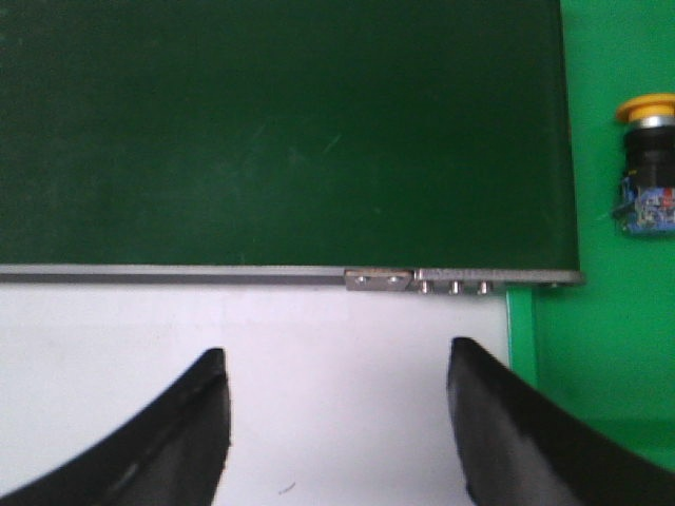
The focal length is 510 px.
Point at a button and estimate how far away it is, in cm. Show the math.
Pixel: (643, 168)
Edges: (643, 96), (643, 235)
Apparent size = 235 − 96 = 139 px
Real size ≈ 7.7 cm
Depth = focal length × real size ÷ apparent size = 510 × 7.7 ÷ 139 = 28.3 cm
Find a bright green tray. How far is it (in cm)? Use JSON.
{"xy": [608, 358], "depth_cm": 27.2}
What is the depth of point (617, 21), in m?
0.310
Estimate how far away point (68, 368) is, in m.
0.276
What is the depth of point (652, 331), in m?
0.275
